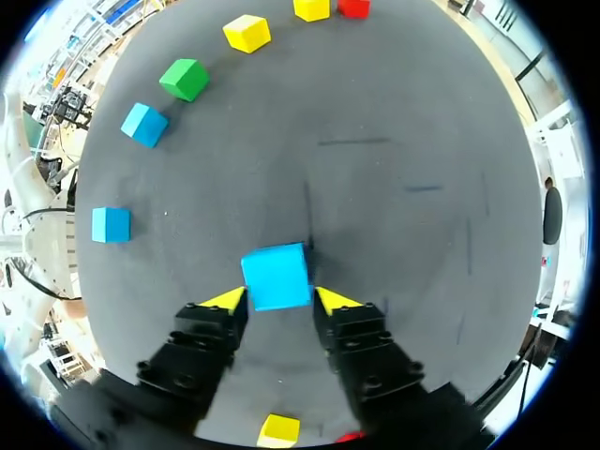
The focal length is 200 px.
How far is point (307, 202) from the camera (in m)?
0.124
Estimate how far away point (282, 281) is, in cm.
9.6
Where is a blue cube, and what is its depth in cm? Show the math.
Position in the image: (277, 276)
Edges: (245, 285), (308, 272)
Size in pixels = √((308 - 245)² + (285 - 272)²) = 64 px
Physical size ≈ 3.3 cm
Distance = focal length × physical size / size in pixels = 200 × 3.3 / 64 = 10.3 cm
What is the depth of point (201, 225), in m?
0.132
